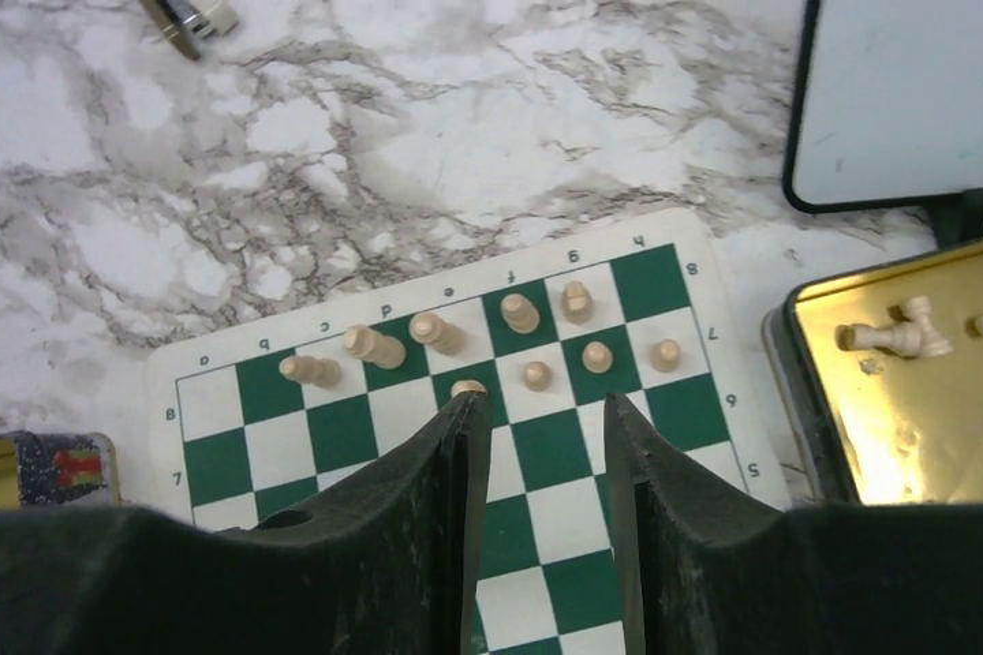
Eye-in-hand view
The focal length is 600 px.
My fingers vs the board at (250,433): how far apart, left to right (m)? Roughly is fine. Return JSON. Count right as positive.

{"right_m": -0.17}

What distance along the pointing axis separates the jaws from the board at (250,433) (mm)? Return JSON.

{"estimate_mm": 88}

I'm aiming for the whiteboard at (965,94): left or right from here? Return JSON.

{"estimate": "right"}

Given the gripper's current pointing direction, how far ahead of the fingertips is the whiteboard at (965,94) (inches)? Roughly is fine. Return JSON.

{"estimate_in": 7}

